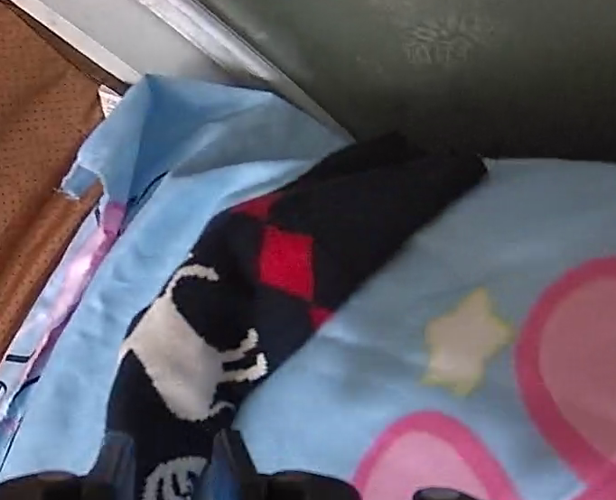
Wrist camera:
| point 80,32 depth estimate | 391 millimetres |
| point 117,20 depth estimate | 394 millimetres |
| point 264,492 depth estimate | 95 millimetres |
| point 591,4 depth estimate | 252 millimetres |
